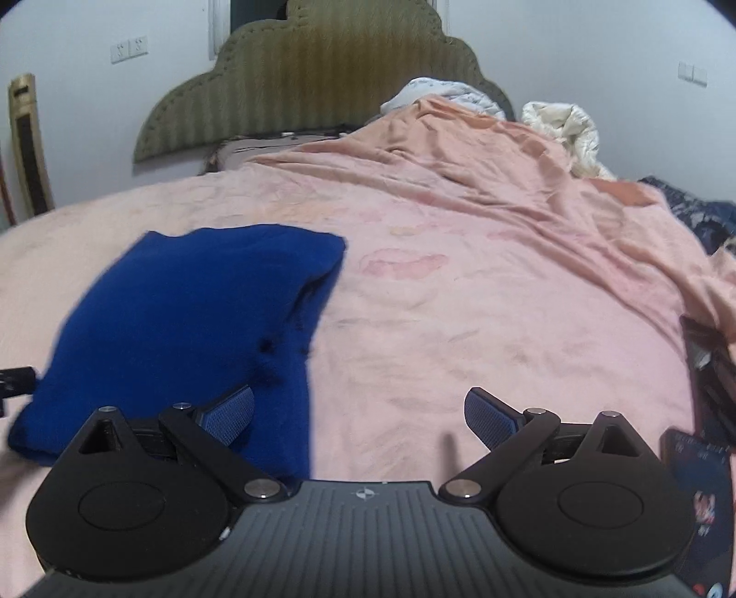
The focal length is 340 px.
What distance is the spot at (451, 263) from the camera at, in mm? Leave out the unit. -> 307
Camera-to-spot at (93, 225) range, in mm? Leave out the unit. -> 442
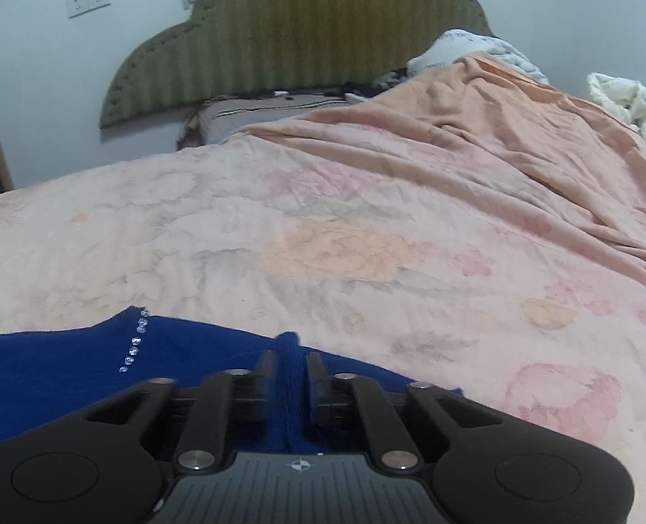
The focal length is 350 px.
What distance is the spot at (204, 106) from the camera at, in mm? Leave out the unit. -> 1078
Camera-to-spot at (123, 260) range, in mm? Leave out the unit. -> 252
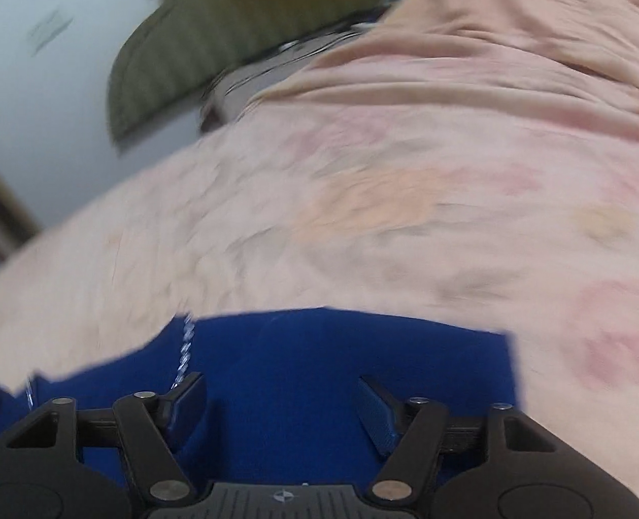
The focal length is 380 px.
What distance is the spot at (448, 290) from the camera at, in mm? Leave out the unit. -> 172
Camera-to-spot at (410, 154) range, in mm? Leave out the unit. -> 269
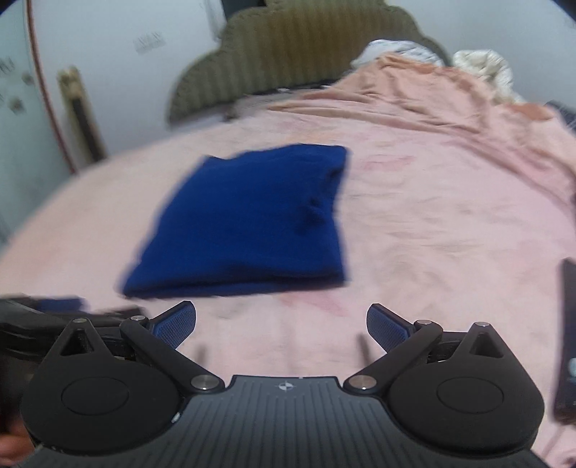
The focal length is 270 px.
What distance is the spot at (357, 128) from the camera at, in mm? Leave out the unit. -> 471
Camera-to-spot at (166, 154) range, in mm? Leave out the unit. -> 619
